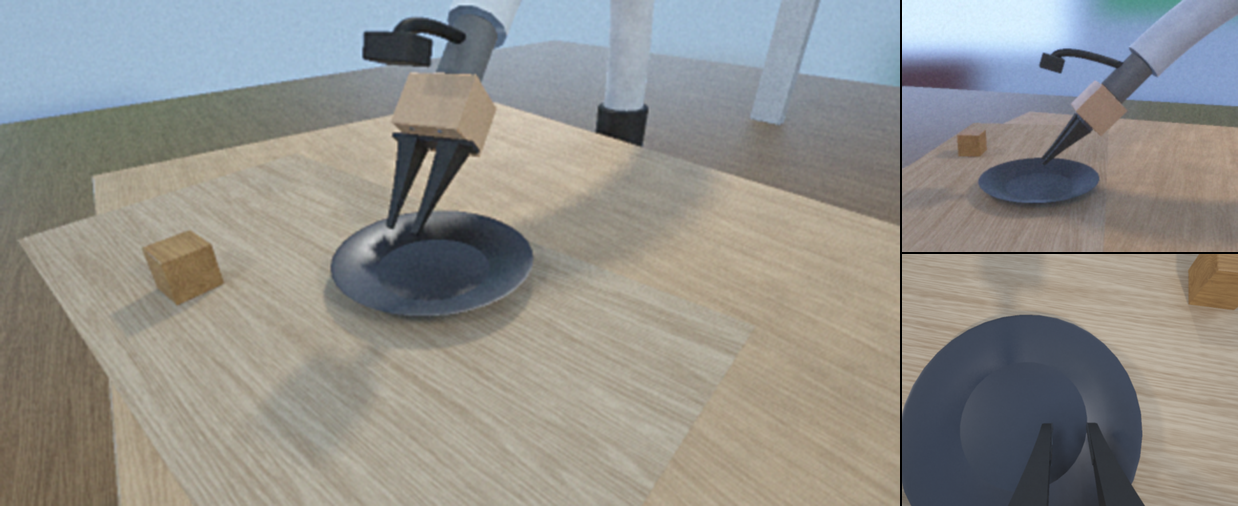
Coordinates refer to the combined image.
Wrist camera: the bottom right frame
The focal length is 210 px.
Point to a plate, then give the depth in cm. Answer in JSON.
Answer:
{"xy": [1003, 413], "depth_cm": 18.1}

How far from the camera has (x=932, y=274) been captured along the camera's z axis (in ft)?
0.759

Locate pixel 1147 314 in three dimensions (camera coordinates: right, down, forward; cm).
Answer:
(8.0, -6.8, 21.6)

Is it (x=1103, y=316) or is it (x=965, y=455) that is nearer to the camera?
(x=965, y=455)

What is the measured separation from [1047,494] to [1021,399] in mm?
102

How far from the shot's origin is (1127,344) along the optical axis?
0.206m

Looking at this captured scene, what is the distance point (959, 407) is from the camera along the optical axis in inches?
7.11

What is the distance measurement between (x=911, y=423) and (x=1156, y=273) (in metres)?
0.281

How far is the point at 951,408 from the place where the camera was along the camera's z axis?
0.585 ft

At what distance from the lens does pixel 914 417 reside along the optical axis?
0.548 feet

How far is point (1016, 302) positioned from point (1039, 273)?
0.045 meters

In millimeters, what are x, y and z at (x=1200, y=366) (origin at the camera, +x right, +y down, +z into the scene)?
(125, -13, 199)

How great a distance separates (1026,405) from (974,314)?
0.116 meters

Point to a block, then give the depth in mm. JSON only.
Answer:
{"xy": [1220, 276], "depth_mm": 183}

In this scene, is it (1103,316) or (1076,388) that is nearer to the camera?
(1076,388)

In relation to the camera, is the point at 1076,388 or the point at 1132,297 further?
the point at 1132,297

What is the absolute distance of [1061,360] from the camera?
192mm

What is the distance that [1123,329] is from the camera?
0.692 feet

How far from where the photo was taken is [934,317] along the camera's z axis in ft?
0.703
